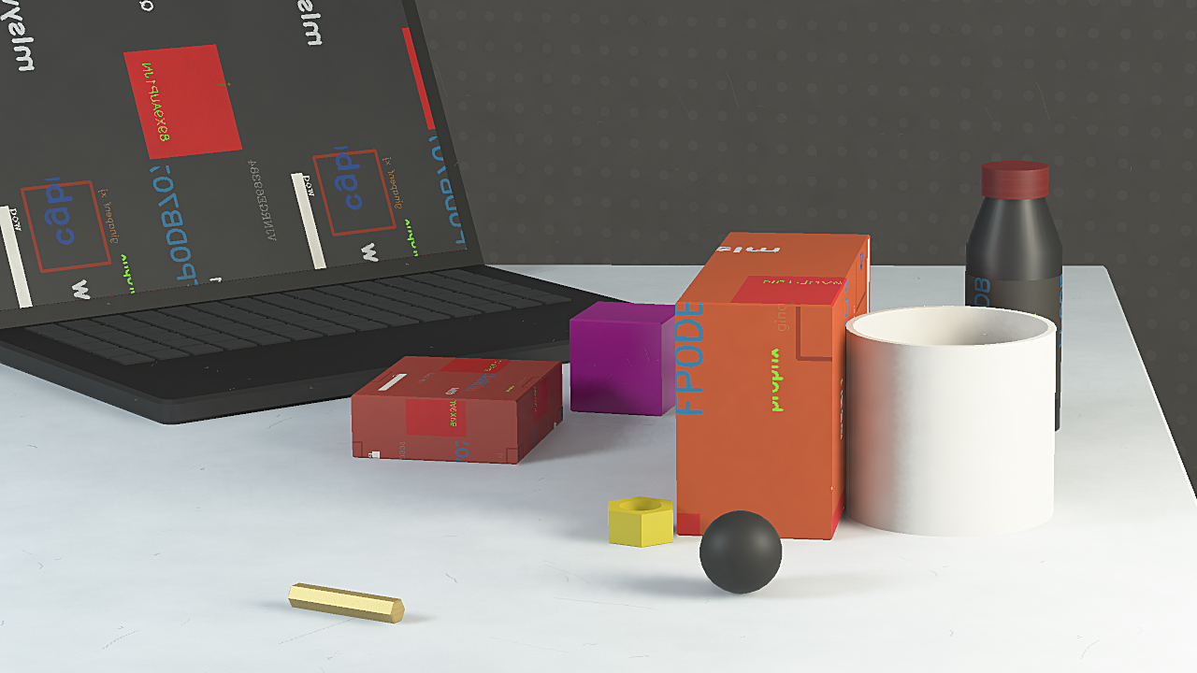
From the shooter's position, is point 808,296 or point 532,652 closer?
point 532,652

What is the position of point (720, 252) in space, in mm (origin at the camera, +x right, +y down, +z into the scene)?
(52, -36, 1465)

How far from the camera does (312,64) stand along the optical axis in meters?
1.89

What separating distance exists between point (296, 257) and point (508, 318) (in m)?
0.15

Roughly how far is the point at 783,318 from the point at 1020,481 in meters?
0.12

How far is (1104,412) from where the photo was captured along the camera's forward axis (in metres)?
1.58

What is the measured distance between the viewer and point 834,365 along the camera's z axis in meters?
1.36

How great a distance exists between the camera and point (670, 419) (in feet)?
5.19

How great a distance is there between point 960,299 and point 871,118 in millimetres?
2030

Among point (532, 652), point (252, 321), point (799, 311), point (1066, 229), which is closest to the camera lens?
point (532, 652)

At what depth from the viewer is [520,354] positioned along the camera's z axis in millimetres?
1687

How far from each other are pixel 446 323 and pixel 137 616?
49.8cm

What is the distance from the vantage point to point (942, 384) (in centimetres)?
135.8

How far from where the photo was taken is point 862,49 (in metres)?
3.86

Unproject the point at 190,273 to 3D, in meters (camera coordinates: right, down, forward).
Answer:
(-0.217, -0.034, 1.815)

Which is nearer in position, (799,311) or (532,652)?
(532,652)

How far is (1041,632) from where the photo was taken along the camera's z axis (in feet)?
4.06
